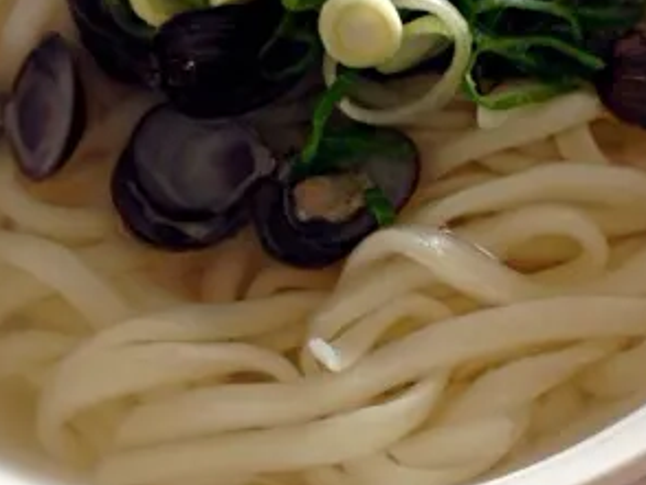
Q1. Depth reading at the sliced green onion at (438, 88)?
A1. 31.4 cm.

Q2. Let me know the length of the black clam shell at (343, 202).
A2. 2.4 cm.

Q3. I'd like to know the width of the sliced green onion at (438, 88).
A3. 1.7 cm.

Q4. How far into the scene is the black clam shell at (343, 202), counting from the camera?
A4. 31.3 cm.

